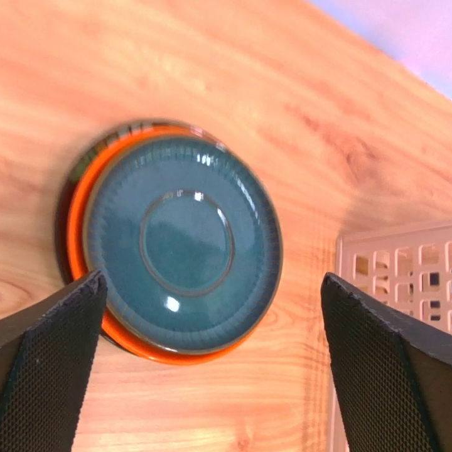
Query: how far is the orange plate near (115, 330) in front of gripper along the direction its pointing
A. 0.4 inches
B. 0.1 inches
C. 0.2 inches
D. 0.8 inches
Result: D
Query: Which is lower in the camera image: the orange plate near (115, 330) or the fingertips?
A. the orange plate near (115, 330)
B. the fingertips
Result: A
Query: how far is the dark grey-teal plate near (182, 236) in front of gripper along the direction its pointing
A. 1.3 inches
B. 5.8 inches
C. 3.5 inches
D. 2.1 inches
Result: C
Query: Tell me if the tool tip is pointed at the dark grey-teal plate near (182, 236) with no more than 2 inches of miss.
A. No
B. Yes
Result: A
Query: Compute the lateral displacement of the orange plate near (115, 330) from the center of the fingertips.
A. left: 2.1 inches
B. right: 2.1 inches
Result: A
